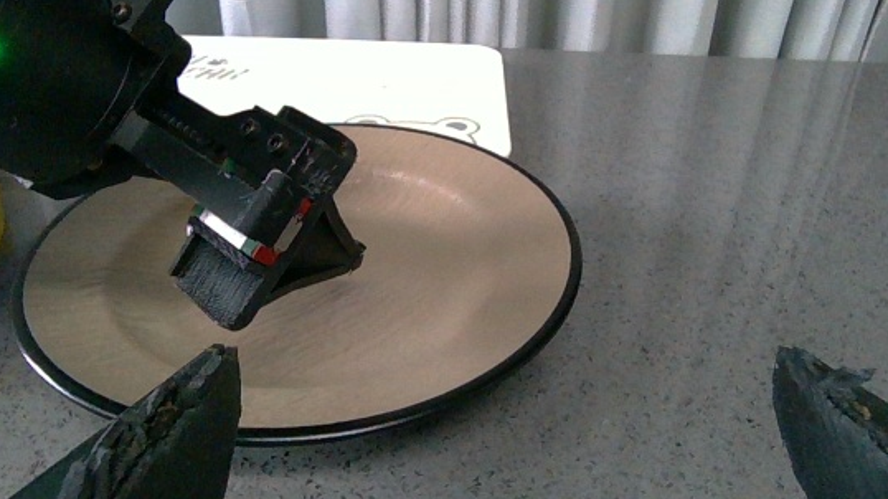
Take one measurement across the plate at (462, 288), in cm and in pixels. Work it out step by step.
True size ≈ 20.9 cm
Edge pixels: (30, 362), (572, 223)
Apparent size = √((572 − 30)² + (362 − 223)²) = 560 px
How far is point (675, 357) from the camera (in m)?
0.286
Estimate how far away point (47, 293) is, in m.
0.239
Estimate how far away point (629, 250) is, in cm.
36.0
